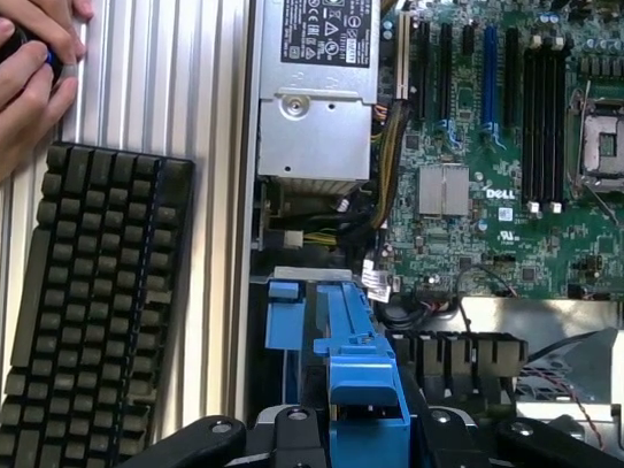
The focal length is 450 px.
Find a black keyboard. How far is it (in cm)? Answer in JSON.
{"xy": [89, 304], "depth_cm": 38.0}
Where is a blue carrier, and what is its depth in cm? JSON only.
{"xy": [359, 373], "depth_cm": 10.8}
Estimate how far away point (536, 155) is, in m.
0.41
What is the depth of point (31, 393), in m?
0.37
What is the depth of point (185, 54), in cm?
42.5
